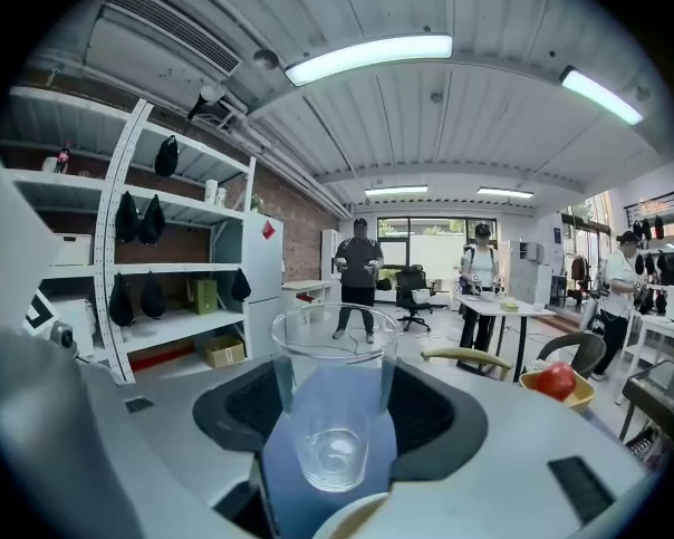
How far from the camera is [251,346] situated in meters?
1.41

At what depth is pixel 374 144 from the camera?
2225mm

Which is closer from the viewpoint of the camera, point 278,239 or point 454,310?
point 278,239

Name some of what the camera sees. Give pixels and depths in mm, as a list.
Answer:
- white fridge (263, 267): 1575 mm

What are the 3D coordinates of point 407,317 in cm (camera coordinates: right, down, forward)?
(126.8, 85.4, 281.6)

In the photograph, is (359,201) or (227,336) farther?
(359,201)

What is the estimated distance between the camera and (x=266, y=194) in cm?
230.7

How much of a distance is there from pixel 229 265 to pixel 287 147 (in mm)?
2232

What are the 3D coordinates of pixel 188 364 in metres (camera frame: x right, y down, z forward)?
(-1.265, 0.795, 1.023)

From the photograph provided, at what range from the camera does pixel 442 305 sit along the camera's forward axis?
3886 mm

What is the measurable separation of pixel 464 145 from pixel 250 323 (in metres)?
3.63

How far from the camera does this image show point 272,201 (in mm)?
2446

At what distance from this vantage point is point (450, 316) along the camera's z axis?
3.20 m

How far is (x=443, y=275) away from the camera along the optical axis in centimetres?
409.9

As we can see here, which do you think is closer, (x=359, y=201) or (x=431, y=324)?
(x=431, y=324)

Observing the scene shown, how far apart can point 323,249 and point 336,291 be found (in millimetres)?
1079

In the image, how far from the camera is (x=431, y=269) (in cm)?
421.0

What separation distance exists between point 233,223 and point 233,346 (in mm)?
1146
